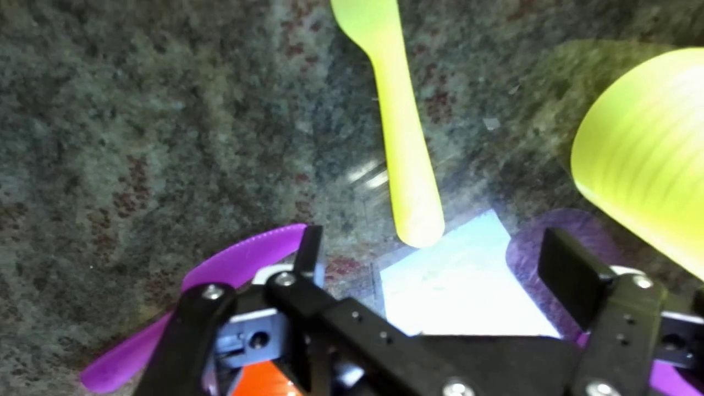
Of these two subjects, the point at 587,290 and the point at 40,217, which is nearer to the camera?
the point at 587,290

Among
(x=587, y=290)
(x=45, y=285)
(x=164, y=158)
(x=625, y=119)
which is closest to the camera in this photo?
(x=587, y=290)

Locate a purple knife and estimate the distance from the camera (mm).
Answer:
(242, 256), 197 mm

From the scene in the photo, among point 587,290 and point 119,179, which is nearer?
point 587,290

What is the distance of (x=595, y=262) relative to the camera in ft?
0.420

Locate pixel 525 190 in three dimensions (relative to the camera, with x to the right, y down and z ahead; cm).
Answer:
(7.9, -0.5, 18.8)

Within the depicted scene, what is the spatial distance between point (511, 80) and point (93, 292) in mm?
224

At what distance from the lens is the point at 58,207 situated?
7.17 inches

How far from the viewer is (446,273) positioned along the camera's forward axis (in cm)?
21.3

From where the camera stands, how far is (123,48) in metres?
0.148

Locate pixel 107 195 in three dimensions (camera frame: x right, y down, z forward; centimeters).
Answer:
(-11.0, -0.2, 18.0)

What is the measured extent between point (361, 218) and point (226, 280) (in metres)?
0.076

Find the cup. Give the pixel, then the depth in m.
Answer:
(649, 148), 0.140 m

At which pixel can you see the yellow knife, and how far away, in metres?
(407,137), 0.168 metres

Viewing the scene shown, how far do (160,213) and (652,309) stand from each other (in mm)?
185

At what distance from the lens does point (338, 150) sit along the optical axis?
0.568 feet

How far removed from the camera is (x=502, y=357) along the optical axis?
0.088 m

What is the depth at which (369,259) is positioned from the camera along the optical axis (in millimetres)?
205

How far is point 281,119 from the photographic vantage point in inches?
6.49

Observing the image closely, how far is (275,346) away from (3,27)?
0.486 ft
